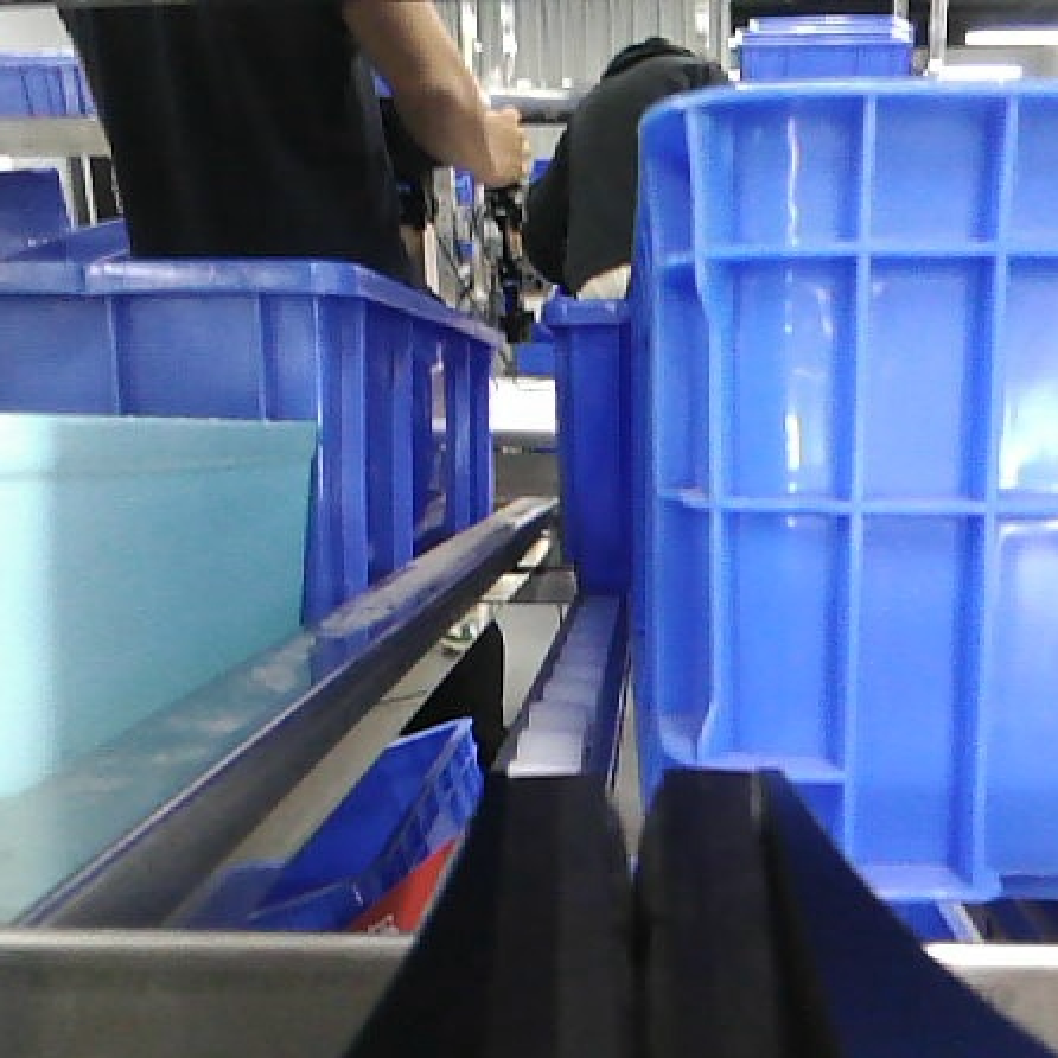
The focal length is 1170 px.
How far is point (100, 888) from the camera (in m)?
0.256
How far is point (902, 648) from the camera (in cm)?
27.2
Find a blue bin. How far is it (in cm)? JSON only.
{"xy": [323, 342], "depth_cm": 53.4}
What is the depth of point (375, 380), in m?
0.586
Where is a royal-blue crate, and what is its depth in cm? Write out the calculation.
Pixel: (1014, 449)
Endpoints: (1009, 88), (1009, 893)
Apparent span = 893 - 88 = 805 px
True span ≈ 18.5 cm
Depth = focal length × true span / apparent span = 1170 × 18.5 / 805 = 26.9 cm
